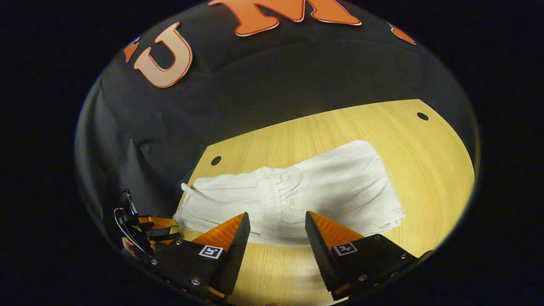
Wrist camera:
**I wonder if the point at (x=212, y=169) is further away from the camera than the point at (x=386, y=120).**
yes

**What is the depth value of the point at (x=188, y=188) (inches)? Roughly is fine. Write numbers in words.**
sixteen inches

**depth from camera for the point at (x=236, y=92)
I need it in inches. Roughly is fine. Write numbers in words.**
sixteen inches

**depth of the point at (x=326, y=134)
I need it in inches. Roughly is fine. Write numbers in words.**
sixteen inches

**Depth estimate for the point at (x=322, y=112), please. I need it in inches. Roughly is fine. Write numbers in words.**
eighteen inches

